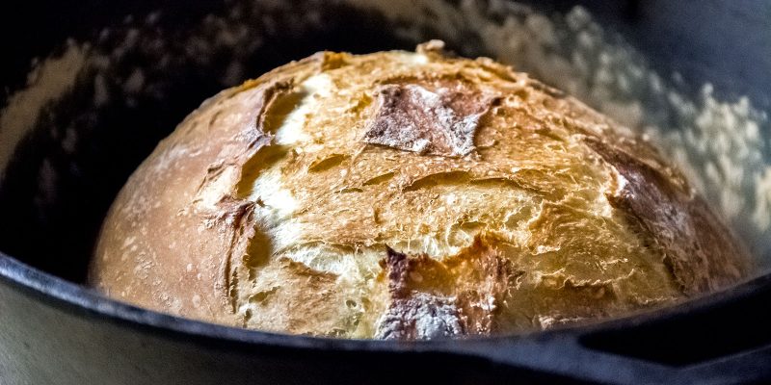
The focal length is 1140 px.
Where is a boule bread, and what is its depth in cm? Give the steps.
Location: (408, 205)
Edge pixels: (114, 205), (731, 234)
Size in pixels = √((731 - 114)² + (234 - 205)²) = 618 px
Actual size ≈ 21.0 cm
Depth = focal length × actual size / size in pixels = 1140 × 21.0 / 618 = 38.7 cm
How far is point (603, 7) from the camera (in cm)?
46.6
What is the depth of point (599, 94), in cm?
47.9
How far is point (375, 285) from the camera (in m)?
0.358
